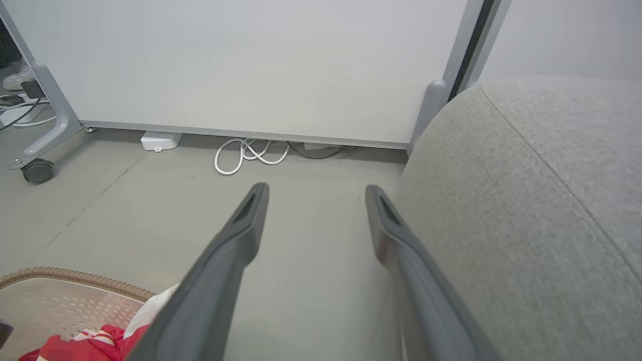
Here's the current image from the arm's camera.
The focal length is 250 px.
[INFO] the seat @ x=526, y=200 camera distance (inches): 5.6
[INFO] the point at x=53, y=177 distance to camera (inches): 24.1
[INFO] the point at x=142, y=74 z-depth (inches): 22.3
[INFO] the point at x=142, y=74 to the seat @ x=526, y=200 straight line (inches): 28.8
[INFO] the point at x=490, y=142 camera depth (inches): 7.5
[INFO] less depth (the point at x=89, y=221 vs the point at x=120, y=174): point at x=89, y=221
